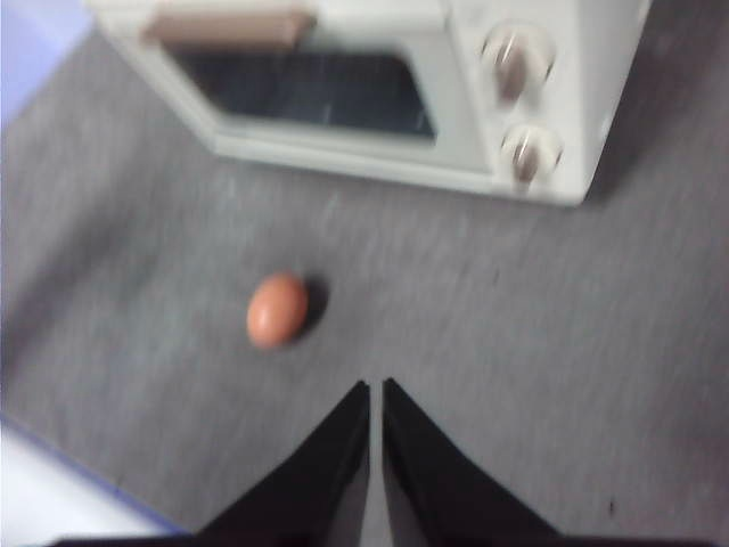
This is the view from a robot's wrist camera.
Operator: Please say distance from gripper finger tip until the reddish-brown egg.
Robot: Around 27.2 centimetres, I'd say.
